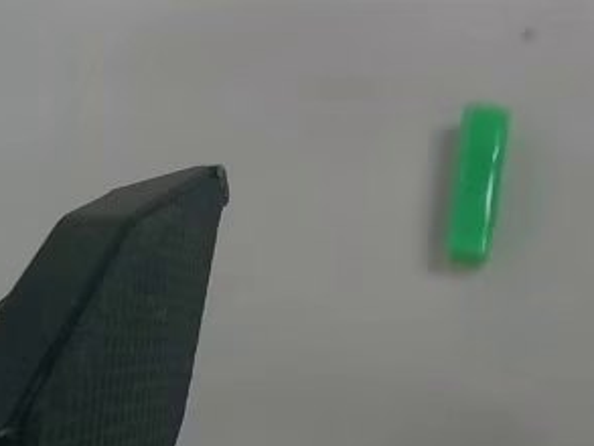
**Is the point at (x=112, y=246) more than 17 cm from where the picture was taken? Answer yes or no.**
no

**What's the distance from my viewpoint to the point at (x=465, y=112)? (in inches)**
6.6 in

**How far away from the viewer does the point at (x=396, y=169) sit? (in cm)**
16.8 cm

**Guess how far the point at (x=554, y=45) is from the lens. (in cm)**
17.2 cm

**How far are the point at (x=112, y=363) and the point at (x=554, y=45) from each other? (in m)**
0.133 m

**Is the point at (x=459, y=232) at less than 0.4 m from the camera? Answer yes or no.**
yes

